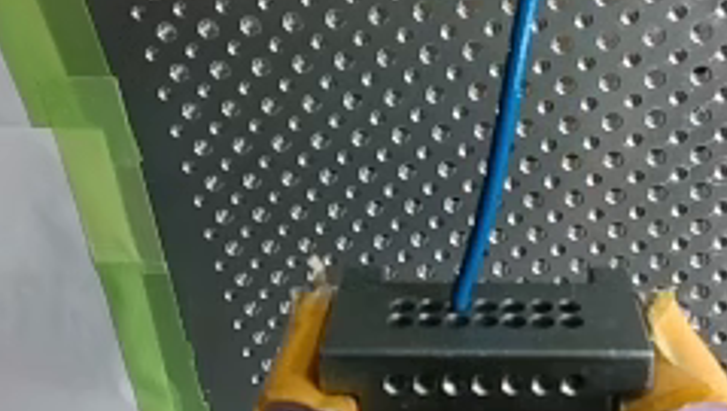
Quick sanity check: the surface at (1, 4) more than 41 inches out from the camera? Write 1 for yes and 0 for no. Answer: 0
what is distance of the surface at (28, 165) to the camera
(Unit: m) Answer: 0.49
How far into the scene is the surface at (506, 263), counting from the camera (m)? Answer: 0.47
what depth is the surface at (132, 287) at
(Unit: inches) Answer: 21
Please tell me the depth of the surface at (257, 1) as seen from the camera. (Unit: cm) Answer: 42
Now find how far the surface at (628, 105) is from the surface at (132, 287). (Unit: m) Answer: 0.29
